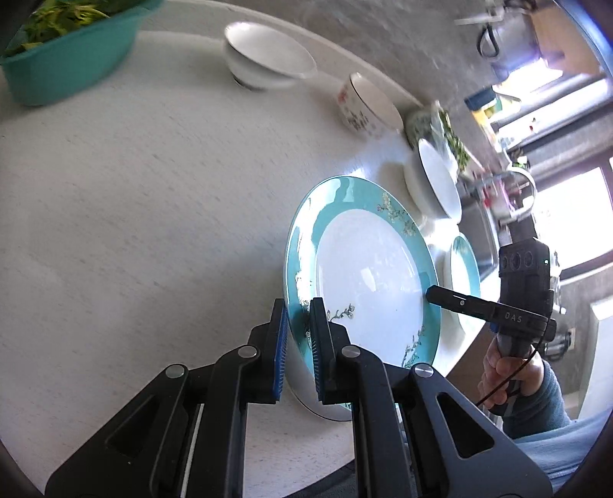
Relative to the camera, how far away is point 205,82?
0.257 meters

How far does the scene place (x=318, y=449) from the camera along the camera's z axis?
0.215 m

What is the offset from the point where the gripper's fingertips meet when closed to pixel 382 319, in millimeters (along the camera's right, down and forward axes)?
(70, 24, 60)

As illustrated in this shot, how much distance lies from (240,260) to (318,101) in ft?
1.143

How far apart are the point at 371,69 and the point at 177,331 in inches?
26.12

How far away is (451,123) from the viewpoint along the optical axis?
0.724 meters

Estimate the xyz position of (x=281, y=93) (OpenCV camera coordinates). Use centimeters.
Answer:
(-3.3, -26.6, 34.0)

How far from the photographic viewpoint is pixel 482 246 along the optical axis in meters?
1.169

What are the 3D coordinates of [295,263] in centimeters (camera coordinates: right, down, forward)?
(-0.3, 0.8, 14.3)

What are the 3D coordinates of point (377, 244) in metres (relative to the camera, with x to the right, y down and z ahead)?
(0.068, -0.005, 0.208)

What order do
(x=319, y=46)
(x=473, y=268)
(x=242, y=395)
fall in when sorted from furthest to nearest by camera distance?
1. (x=473, y=268)
2. (x=319, y=46)
3. (x=242, y=395)

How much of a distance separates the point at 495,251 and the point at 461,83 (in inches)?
41.71

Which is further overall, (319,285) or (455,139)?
(455,139)

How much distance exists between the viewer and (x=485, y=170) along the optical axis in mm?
1172

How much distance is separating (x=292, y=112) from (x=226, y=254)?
0.263m

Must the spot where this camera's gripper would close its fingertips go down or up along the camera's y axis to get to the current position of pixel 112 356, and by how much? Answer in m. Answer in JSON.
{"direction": "down", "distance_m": 0.053}

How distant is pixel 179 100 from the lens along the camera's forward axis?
229 mm

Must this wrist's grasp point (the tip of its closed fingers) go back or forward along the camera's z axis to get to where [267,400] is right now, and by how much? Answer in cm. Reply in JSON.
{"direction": "back", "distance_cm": 6.2}

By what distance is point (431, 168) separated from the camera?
0.510 metres

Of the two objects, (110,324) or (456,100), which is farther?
(456,100)

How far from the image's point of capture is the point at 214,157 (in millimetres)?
241

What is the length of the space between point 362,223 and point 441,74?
677mm

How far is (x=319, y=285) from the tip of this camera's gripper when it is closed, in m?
0.032

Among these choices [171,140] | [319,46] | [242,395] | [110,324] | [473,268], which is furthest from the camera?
[473,268]

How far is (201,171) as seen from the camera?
229 millimetres

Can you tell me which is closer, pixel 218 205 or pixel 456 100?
pixel 218 205

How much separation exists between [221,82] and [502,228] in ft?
6.393
